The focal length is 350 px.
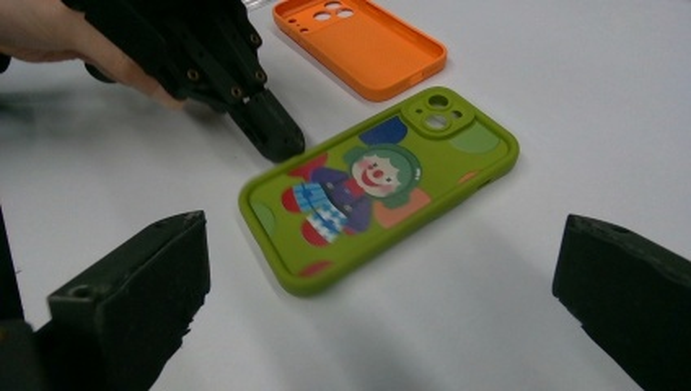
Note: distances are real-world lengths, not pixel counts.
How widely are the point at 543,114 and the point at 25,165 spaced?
0.35m

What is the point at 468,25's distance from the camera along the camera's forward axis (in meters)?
0.28

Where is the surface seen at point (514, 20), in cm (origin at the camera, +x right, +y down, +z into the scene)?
(13.5, -14.1, 28.0)

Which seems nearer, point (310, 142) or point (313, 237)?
point (313, 237)

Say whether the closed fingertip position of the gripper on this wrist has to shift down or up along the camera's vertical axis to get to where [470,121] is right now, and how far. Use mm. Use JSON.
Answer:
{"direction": "up", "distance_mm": 52}

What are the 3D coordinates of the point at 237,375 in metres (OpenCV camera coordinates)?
(-0.047, 0.078, 0.153)

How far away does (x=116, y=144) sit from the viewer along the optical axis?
0.806 feet

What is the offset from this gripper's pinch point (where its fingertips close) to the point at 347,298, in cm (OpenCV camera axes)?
(-0.7, 4.0, 5.5)

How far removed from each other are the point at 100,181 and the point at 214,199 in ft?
0.28

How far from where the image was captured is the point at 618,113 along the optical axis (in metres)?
0.21

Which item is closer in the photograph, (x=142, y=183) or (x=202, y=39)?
(x=202, y=39)

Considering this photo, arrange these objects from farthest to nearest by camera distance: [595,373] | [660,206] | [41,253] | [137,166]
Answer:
[137,166] > [41,253] > [660,206] > [595,373]

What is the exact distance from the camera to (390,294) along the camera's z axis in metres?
0.17

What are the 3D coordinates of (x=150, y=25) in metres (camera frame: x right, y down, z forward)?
(-0.092, -0.081, 0.167)

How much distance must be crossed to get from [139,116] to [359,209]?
188mm

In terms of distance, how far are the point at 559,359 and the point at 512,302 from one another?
0.089ft

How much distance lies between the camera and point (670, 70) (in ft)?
0.75

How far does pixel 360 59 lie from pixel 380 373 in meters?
0.21

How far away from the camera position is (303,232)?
183 millimetres

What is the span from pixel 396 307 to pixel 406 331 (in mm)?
11

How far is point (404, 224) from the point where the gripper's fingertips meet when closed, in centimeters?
6.9

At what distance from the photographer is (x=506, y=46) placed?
26.3 cm

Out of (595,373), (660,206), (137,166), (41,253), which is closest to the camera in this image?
(595,373)

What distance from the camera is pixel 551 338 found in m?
0.15

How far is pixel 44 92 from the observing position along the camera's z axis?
290mm

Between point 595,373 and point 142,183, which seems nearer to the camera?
point 595,373

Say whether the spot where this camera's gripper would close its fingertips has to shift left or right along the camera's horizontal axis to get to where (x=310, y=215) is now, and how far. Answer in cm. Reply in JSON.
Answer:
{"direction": "left", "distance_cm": 2.7}
